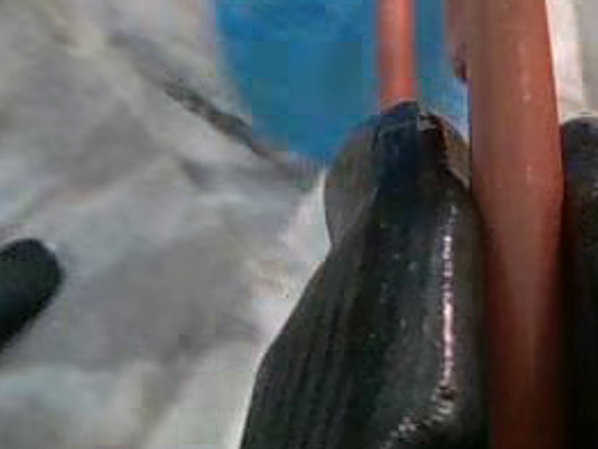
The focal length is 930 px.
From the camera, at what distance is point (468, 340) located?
0.061 metres

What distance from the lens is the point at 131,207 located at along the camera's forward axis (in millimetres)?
840

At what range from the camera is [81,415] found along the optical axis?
79.1 cm

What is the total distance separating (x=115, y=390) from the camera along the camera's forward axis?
79.4 centimetres

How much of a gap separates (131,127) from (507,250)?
81.4 centimetres

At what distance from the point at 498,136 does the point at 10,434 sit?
2.546 ft

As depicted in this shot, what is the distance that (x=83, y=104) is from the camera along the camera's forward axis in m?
0.875

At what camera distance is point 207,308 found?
2.645 ft

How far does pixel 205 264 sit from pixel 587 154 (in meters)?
0.748

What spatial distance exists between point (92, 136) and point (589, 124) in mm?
813

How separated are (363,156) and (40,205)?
80.3 centimetres

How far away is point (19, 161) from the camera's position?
865 millimetres

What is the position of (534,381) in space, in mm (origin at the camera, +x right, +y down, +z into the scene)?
(17, 12, 68)

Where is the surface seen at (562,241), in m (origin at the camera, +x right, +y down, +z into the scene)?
(0.021, 0.001, 0.073)

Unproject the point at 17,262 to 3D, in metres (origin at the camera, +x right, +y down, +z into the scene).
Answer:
(-0.228, 0.029, 0.810)

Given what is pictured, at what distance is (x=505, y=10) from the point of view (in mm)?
81

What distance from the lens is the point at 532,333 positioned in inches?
2.73

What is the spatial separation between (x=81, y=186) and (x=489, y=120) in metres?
0.801
